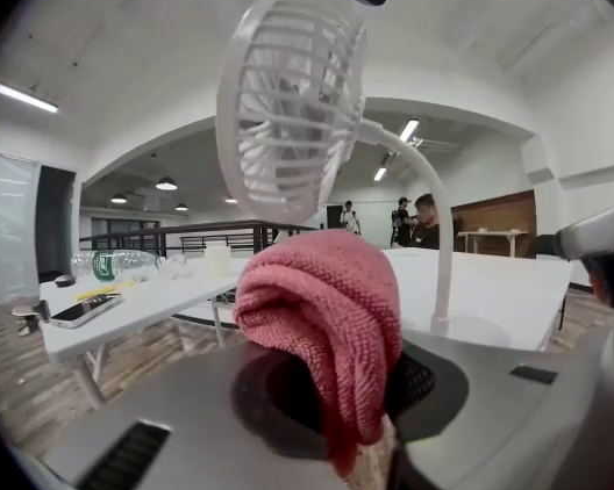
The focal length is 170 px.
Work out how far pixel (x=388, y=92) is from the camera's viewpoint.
1.16 metres
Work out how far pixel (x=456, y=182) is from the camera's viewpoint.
2.94 metres
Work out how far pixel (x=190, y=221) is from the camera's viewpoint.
6.42 metres
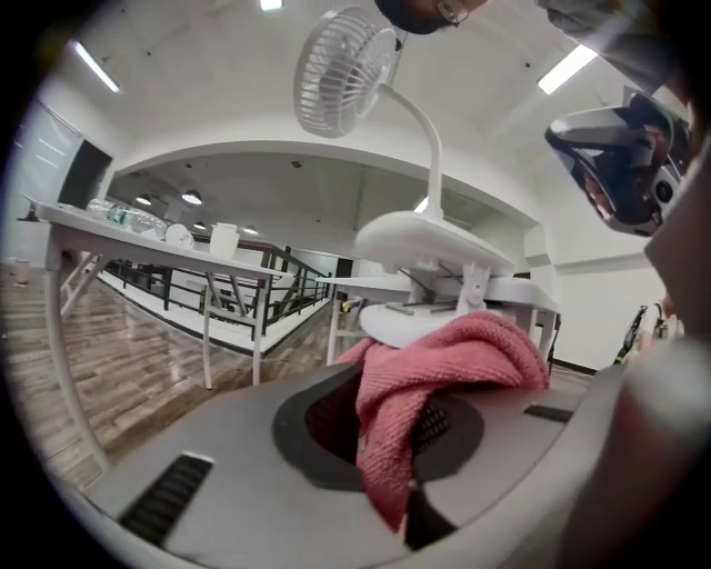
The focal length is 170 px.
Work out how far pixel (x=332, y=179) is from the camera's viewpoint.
3.77 metres
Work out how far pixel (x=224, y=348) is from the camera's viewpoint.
1.12 metres
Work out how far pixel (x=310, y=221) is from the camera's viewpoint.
5.71 metres
